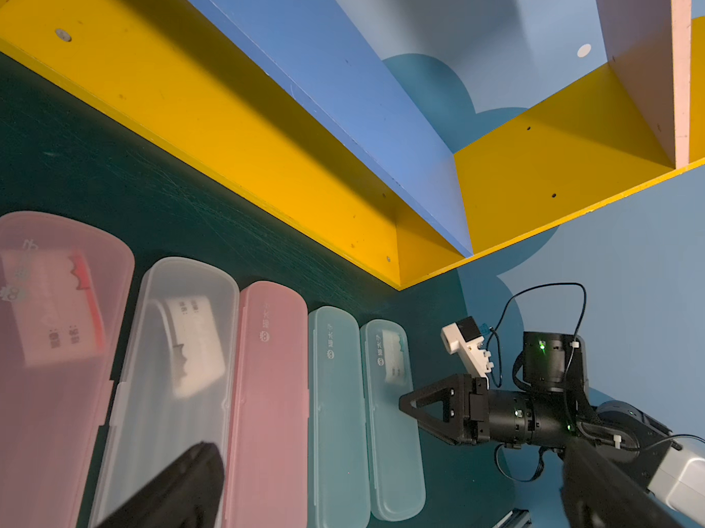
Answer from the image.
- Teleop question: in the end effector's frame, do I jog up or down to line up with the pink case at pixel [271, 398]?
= Down.
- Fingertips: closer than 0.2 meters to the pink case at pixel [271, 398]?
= No.
